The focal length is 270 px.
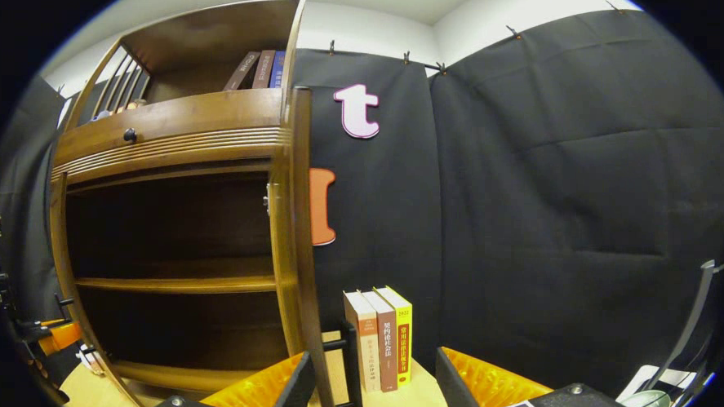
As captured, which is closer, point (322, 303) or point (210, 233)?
point (210, 233)

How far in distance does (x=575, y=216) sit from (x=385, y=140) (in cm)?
81.2

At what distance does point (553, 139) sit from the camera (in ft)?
2.274

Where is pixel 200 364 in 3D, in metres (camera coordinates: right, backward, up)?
(-0.458, -0.480, -0.482)

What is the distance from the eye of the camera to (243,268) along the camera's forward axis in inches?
20.65

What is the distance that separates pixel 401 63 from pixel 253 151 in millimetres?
1183

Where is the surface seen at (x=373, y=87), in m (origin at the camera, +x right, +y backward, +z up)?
(0.049, -1.119, 0.624)

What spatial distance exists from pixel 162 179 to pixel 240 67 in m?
0.466

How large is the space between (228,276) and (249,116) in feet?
1.140

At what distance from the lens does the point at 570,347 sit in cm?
50.8

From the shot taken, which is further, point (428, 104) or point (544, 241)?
point (428, 104)

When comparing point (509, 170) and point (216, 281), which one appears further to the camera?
point (509, 170)

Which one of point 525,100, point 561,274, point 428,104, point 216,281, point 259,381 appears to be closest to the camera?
point 259,381

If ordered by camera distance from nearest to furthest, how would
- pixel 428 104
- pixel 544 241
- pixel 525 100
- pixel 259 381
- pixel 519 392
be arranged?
pixel 519 392, pixel 259 381, pixel 544 241, pixel 525 100, pixel 428 104

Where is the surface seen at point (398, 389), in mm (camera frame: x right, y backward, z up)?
(91, -496, -531)

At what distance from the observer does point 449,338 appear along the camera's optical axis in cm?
101.9

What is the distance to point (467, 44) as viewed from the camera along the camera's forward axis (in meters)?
1.480

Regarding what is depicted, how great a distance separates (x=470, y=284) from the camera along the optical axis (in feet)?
3.214

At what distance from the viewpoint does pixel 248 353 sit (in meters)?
0.578

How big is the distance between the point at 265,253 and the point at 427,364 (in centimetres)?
100.0

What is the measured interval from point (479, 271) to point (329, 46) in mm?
1453

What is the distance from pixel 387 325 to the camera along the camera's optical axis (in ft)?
1.619

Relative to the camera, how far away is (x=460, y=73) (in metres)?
1.127
